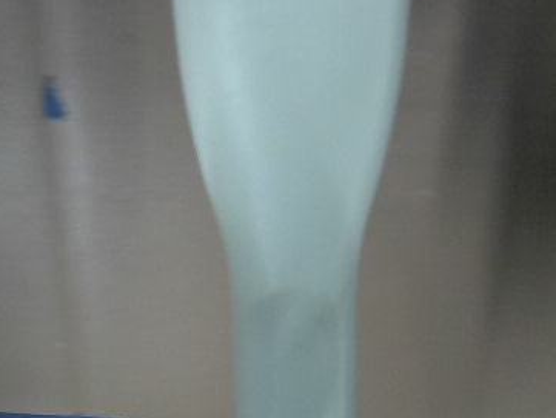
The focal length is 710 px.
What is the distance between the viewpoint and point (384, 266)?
273 millimetres

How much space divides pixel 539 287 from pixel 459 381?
2.03 inches

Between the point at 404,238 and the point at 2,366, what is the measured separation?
17.2 cm

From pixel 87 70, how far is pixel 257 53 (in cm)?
12.9

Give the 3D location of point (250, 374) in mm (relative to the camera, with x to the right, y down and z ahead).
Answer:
(-5, 31, 135)

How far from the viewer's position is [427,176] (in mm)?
258

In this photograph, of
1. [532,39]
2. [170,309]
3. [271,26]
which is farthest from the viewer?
[170,309]

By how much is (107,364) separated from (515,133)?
0.595ft

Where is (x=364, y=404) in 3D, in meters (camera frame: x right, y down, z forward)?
(0.036, 0.082, 0.301)

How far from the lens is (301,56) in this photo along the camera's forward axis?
0.420 ft

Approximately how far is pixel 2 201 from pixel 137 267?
5.5cm

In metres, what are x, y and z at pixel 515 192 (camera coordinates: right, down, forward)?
(0.085, -0.006, 0.261)

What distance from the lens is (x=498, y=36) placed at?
0.238 m

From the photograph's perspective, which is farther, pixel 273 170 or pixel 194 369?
pixel 194 369

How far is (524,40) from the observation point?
0.238 m

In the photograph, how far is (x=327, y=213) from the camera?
0.437 feet

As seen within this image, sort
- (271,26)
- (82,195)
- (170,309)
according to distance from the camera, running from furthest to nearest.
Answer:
1. (170,309)
2. (82,195)
3. (271,26)

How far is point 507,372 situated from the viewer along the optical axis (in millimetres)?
295

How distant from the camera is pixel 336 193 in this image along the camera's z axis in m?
0.133

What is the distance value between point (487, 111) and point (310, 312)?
0.142 metres

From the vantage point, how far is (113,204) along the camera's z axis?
0.260 metres

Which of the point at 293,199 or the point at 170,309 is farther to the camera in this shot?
the point at 170,309
